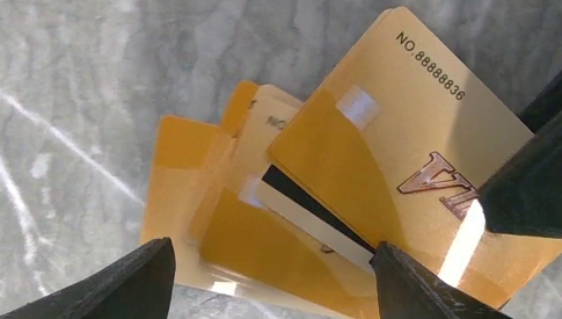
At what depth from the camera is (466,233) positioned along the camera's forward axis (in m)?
0.15

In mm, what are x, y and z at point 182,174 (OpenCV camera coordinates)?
(-31, 5, 157)

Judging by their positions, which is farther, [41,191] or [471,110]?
[41,191]

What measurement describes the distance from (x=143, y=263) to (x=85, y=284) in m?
0.02

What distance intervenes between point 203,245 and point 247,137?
3.6 cm

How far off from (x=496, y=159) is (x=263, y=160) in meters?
0.07

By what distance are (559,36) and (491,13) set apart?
21mm

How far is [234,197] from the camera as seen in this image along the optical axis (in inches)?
5.85

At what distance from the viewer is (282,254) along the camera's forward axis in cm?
15.2

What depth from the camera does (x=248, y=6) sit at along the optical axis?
0.15 meters

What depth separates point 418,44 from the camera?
0.452 feet

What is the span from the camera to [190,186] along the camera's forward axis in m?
0.16

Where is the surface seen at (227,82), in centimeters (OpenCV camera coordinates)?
(-1.6, -2.3, 15.3)

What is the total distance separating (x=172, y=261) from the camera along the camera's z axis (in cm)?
14.6

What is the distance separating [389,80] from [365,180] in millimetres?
29

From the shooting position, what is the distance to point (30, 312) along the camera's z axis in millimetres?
88

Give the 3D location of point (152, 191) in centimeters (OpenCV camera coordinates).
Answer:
(-4.1, 1.0, 15.9)

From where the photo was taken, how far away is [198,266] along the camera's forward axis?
0.516 feet

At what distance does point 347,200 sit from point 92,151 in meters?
0.08
